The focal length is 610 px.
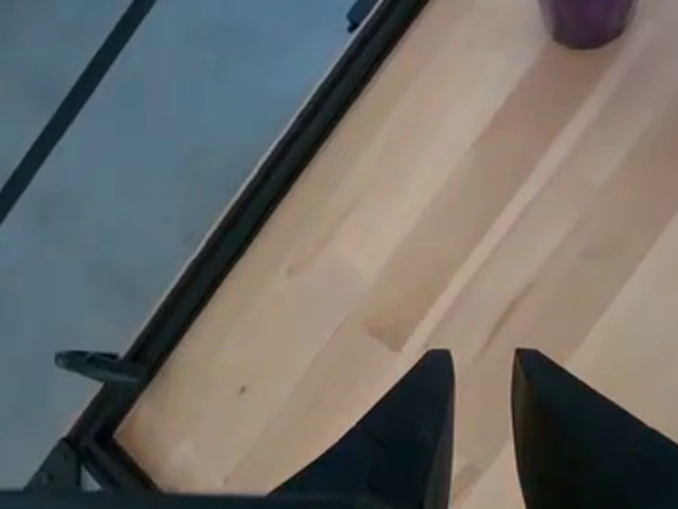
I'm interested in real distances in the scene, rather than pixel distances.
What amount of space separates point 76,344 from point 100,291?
0.146 m

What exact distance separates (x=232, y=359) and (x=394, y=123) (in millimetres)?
218

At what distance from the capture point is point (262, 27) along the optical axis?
1637mm

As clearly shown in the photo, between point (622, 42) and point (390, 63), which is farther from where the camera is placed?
point (390, 63)

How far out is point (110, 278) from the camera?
1643 millimetres

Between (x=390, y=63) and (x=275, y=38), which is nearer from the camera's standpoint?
(x=390, y=63)

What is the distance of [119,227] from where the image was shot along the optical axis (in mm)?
1668

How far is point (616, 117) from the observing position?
0.402 meters

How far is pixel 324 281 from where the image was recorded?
462 mm

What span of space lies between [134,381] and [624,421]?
452 mm

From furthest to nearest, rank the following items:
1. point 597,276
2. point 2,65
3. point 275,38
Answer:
point 2,65 > point 275,38 > point 597,276

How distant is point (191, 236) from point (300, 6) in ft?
2.129

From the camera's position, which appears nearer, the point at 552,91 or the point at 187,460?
the point at 552,91

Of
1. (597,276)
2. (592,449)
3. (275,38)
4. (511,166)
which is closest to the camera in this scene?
(592,449)

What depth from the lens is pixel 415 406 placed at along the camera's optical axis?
79mm

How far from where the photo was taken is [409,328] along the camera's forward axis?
0.429 metres

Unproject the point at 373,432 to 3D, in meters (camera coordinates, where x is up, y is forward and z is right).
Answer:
(-0.021, 0.072, 0.004)

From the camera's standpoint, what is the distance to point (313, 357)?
452mm

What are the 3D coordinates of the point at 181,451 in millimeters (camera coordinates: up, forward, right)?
(-150, 477, -117)

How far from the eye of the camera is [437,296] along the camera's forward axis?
425 mm

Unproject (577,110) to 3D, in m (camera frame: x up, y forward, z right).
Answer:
(0.102, 0.415, 0.168)

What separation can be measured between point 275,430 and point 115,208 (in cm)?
136.9

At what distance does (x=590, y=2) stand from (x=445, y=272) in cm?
19.7
